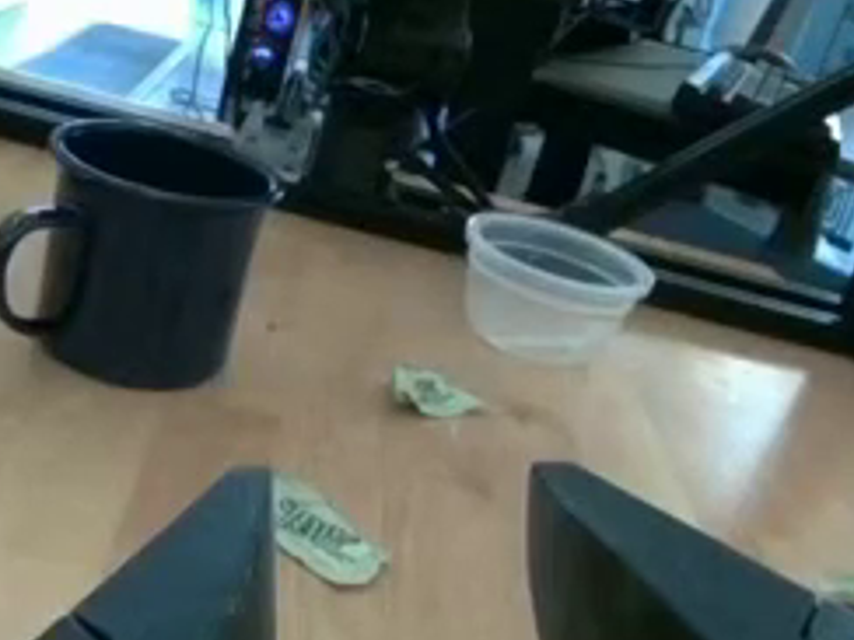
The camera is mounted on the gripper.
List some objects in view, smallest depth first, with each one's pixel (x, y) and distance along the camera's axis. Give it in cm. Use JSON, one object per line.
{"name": "crumpled dollar bill", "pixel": [309, 529], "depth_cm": 42.0}
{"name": "crumpled dollar bill", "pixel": [428, 393], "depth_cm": 55.2}
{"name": "clear plastic bowl", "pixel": [544, 292], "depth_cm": 62.1}

